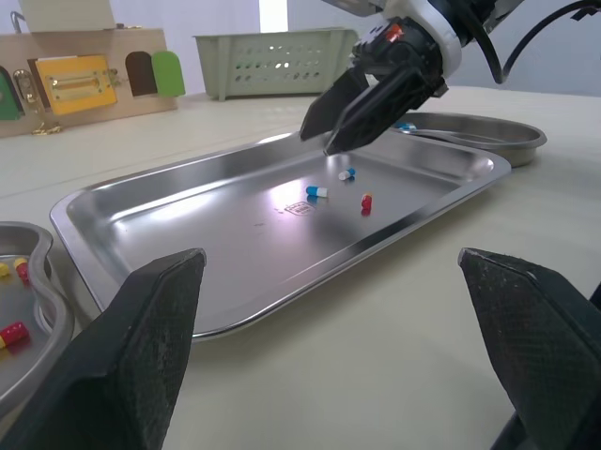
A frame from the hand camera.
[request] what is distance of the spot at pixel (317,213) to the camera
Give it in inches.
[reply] 10.8
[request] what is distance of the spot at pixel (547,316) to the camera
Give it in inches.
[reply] 2.7
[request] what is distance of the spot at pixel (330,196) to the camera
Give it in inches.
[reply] 11.8
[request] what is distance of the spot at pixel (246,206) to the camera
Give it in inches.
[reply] 11.3
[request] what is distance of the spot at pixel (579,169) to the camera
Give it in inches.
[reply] 12.9
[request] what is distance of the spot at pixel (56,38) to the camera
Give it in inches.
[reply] 19.7
